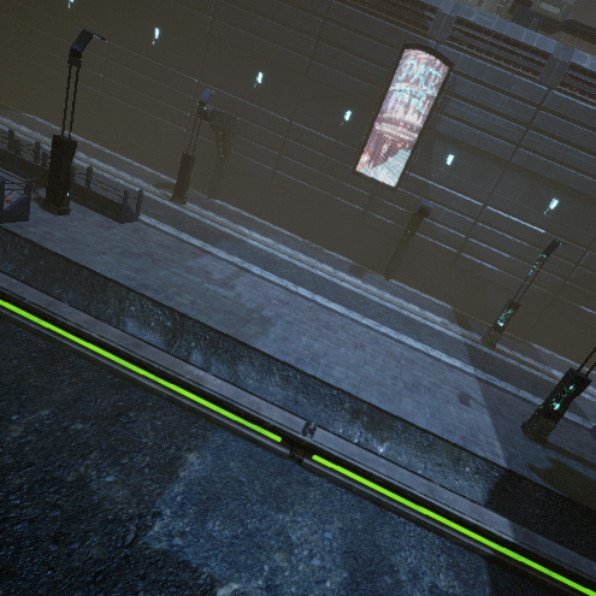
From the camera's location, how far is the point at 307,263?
19773 mm

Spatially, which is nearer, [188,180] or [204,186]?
[188,180]

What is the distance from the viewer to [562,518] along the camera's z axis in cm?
918

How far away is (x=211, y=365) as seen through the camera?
409 inches

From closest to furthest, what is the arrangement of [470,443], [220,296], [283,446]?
[283,446], [470,443], [220,296]

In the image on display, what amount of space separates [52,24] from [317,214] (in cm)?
1954

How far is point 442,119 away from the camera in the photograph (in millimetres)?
20584

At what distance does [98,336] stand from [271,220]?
16917 mm

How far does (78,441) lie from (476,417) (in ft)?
34.4

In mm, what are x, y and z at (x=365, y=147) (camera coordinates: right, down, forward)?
(3794, -8272, 21589)

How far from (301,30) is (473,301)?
58.6 ft

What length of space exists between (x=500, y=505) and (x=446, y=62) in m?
19.8

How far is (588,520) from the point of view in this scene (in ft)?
30.0

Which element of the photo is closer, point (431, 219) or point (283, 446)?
point (283, 446)

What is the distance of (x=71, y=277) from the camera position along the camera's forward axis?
1125 centimetres

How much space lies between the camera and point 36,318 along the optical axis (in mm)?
9827

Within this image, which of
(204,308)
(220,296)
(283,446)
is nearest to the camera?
(283,446)

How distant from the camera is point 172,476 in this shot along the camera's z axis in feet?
24.1

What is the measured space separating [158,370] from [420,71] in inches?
787

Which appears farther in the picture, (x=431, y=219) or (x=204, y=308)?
(x=431, y=219)

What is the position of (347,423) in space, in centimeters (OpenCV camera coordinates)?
(132, 331, 993)

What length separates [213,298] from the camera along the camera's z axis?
12356 mm

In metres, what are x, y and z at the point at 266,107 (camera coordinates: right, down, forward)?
(-1.74, -11.06, 23.32)
